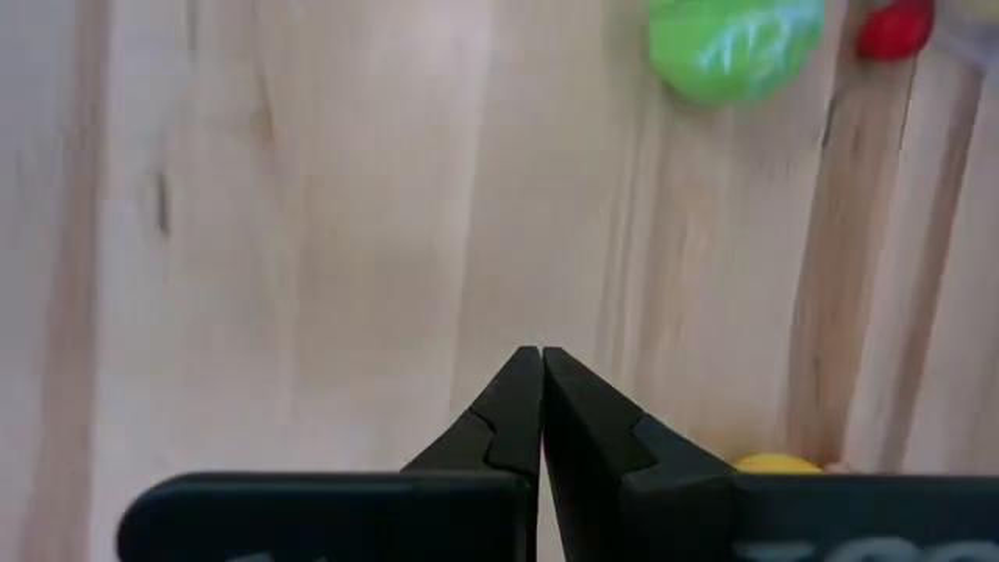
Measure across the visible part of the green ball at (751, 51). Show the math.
Actual span ≈ 4.8 cm
Edge pixels: (650, 51), (812, 51)
Span in the image = 812 - 650 = 162 px
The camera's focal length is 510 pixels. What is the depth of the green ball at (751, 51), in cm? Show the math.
Distance = focal length × actual span / span in the image = 510 × 4.8 / 162 = 15.1 cm
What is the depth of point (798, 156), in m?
0.179
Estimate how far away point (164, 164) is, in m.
0.113
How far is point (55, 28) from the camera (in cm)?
10.3
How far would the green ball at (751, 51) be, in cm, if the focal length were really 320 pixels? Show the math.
Distance = focal length × actual span / span in the image = 320 × 4.8 / 162 = 9.5 cm
